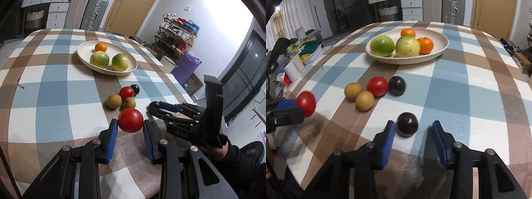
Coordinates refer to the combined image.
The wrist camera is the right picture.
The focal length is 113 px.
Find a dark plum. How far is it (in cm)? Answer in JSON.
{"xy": [407, 124], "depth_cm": 11.4}
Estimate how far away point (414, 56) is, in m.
0.197
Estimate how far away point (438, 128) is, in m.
0.099
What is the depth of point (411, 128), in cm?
11.5
